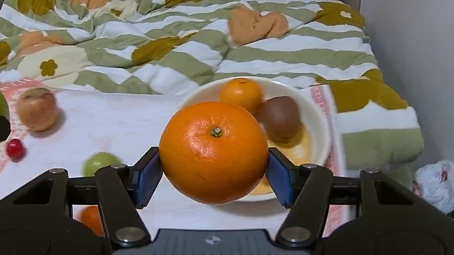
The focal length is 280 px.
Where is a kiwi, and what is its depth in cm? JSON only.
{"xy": [280, 113], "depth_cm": 34.0}
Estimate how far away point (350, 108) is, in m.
0.509
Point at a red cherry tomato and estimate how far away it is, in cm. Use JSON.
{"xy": [15, 150], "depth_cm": 33.7}
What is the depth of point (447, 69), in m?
0.563
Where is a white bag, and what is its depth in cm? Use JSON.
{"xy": [437, 181], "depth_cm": 51.0}
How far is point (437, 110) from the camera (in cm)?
60.8
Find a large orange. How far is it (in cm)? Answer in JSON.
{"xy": [213, 146], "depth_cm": 11.6}
